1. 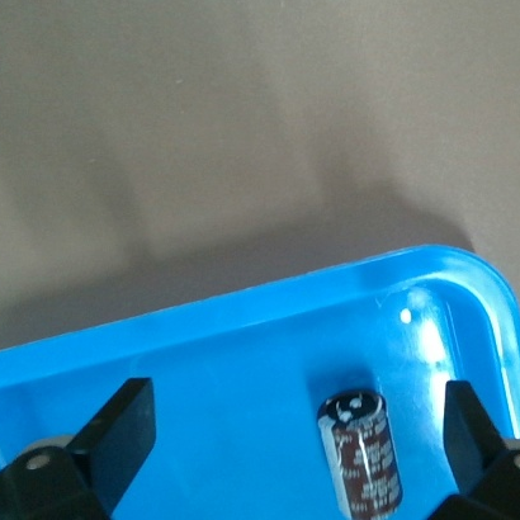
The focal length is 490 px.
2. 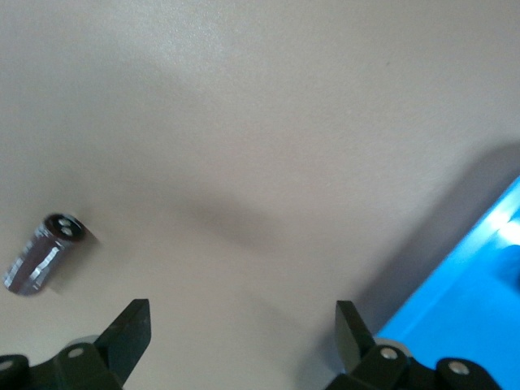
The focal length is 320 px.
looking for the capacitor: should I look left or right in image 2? Left
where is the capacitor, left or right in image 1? Right
